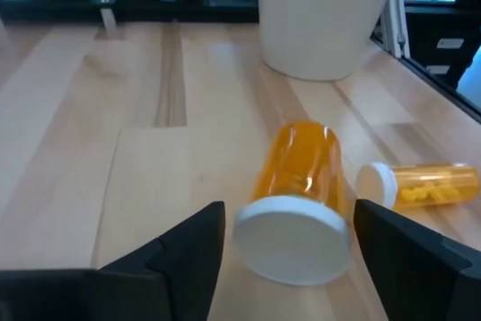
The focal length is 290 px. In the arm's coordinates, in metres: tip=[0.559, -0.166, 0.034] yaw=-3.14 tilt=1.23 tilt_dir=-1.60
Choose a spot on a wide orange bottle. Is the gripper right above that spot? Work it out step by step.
Wide orange bottle: at (290, 233)
Where the gripper would land: (289, 213)
Gap right in the image ≈ 0.000 m
Gap up in the image ≈ -0.009 m
Image right, in the arm's axes = (cos(yaw), sin(yaw)) = (cos(-3.14), sin(-3.14)) = (-1.000, -0.002)
Image up, in the arm's axes = (-sin(yaw), cos(yaw)) = (0.002, -1.000)
Move = gap right × image right + gap up × image up = 0.000 × (-1.000, -0.002) + (-0.009) × (0.002, -1.000) = (0.000, 0.009) m
Goal = tip + move = (0.559, -0.166) + (0.000, 0.009) = (0.559, -0.157) m
Length of the move = √(0.000² + 0.009²) = 0.009 m
Lined up (within 0.02 m)? 0.009 < 0.02, so yes
